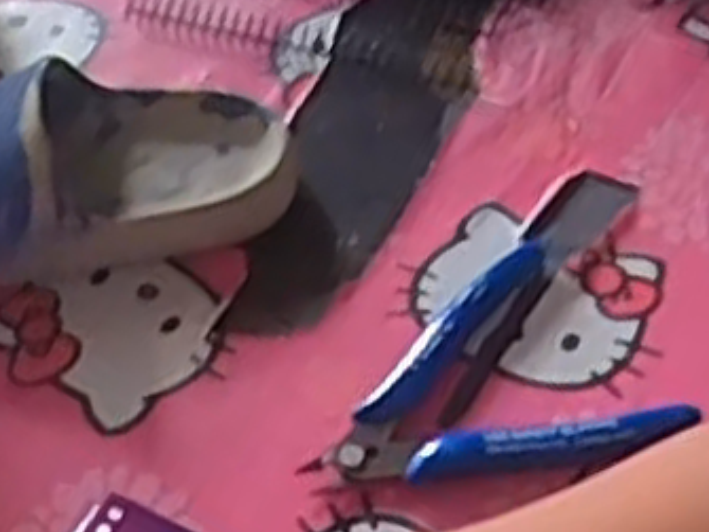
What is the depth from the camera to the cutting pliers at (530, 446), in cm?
47.5
